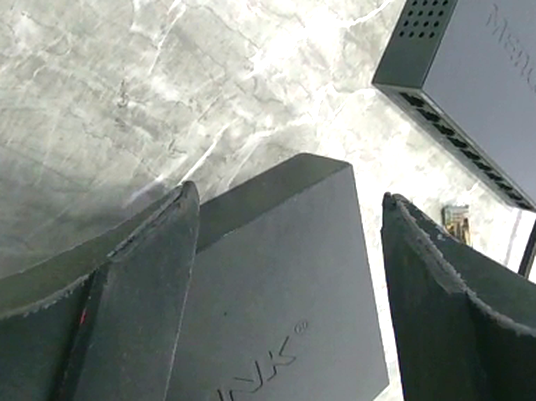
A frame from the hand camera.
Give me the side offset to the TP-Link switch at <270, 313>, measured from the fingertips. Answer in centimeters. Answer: Left 0.6 cm
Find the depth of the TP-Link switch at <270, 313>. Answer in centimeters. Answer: 16.9 cm
